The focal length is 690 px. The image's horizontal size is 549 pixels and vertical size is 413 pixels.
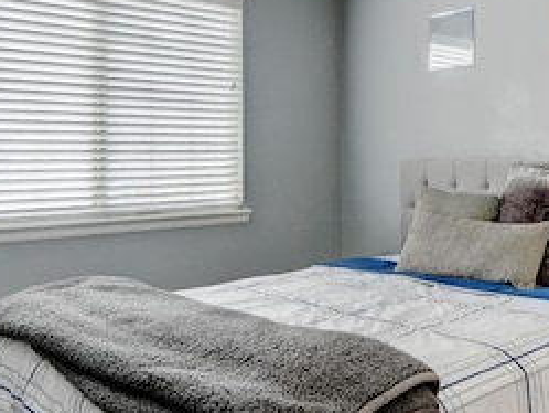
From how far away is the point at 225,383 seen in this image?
149 cm

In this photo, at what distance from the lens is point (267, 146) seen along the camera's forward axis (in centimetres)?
414

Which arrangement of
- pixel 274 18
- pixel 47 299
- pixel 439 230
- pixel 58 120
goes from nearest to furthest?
pixel 47 299 → pixel 439 230 → pixel 58 120 → pixel 274 18

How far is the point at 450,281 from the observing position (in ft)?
8.91

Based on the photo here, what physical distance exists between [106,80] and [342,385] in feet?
8.38

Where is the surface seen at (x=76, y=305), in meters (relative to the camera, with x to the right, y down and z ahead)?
(-0.59, 0.30, 2.20)

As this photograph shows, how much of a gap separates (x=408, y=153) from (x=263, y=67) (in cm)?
100

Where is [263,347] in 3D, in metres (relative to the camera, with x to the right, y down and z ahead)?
(-0.02, 0.33, 1.66)

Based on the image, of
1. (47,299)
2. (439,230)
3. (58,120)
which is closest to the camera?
(47,299)

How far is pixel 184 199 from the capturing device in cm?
385

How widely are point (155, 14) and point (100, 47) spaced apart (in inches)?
14.4

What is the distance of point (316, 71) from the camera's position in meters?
4.34

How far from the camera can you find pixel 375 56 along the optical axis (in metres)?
4.19

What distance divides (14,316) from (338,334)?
105 cm

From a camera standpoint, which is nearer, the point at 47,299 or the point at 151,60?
the point at 47,299

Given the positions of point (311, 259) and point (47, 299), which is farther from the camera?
point (311, 259)

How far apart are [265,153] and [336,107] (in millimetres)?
629

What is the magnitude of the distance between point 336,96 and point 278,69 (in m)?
0.46

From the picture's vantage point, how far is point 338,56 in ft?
14.6

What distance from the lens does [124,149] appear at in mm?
3627

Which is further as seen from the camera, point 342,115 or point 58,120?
point 342,115

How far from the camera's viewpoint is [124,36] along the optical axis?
3605 mm

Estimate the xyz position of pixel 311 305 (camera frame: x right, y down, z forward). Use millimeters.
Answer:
(137, 335, 2364)
